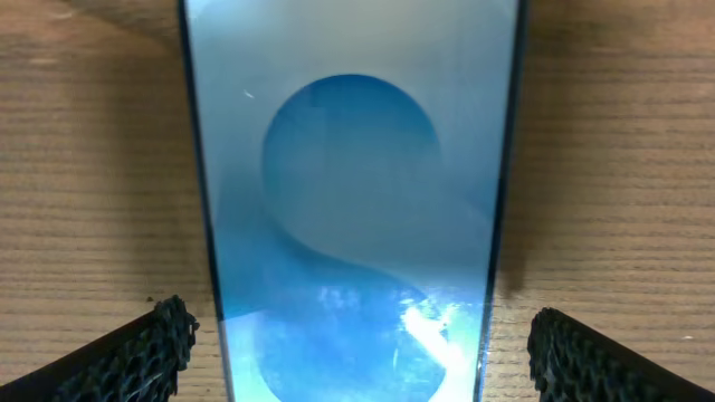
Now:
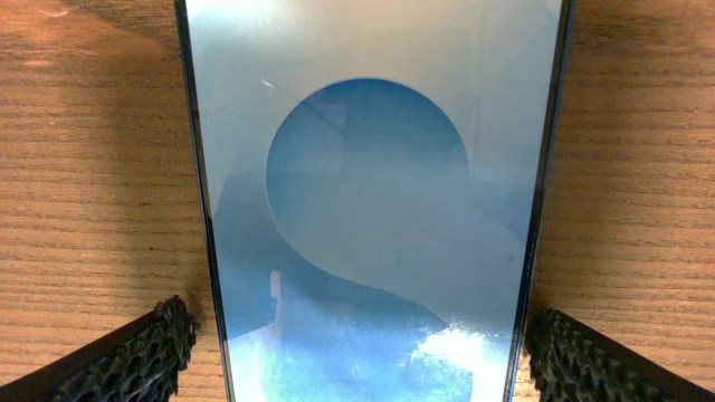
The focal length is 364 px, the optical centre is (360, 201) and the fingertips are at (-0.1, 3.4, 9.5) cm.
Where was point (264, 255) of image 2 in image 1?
[261, 242]
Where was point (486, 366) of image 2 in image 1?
[461, 335]
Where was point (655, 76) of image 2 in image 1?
[598, 74]
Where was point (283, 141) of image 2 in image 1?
[273, 137]
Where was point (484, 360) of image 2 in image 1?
[459, 328]
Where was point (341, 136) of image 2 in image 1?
[326, 131]
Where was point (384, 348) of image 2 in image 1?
[371, 322]
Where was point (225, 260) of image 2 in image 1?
[224, 242]
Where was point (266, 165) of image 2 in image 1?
[259, 160]
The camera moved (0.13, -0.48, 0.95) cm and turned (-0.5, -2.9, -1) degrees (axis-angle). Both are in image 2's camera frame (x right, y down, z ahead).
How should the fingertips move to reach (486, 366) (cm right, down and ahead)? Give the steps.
In image 1: (461, 335)
Lens distortion: small
Without the rotation = (461, 335) rotated by (0.5, 2.9, 1) degrees = (478, 335)
Parallax in y = 335 - 366 = -31 px
Pixels from centre = 335 - 201 = 134 px
Depth = (focal length * move down - pixels from centre * move ahead) / parallax = (364 * (-0.48) - 134 * 0.95) / (-31) = (-174.72 - 127.3) / (-31) = -302.02 / (-31) = 9.7 cm
Right of the camera = (x - centre x) * depth / focal length = (486 - 360) * 9.7 / 364 = 3.4 cm
Down from the camera = (y - centre y) * depth / focal length = (366 - 201) * 9.7 / 364 = 4.4 cm
From the fingertips = (right, down, depth) - fingertips = (3.4, 4.4, 9.7) - (-0.1, 3.4, 9.5) = (3.5, 1.0, 0.2) cm
Between the fingers? maybe
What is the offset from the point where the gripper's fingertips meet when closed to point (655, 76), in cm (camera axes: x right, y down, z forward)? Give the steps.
In image 1: (598, 74)
Lens distortion: small
Without the rotation = (598, 74) rotated by (0.5, 2.9, 1) degrees = (628, 70)
Parallax in x = 628 - 655 = -27 px
Pixels from centre = 628 - 360 = 268 px
Depth = (focal length * move right - pixels from centre * move ahead) / parallax = (364 * 0.13 - 268 * 0.95) / (-27) = (47.32 - 254.6) / (-27) = -207.28 / (-27) = 7.7 cm
Right of the camera = (x - centre x) * depth / focal length = (655 - 360) * 7.7 / 364 = 6.2 cm
Down from the camera = (y - centre y) * depth / focal length = (76 - 201) * 7.7 / 364 = -2.6 cm
From the fingertips = (right, down, depth) - fingertips = (6.2, -2.6, 7.7) - (-0.1, 3.4, 9.5) = (6.3, -6.0, -1.8) cm
Between the fingers? no
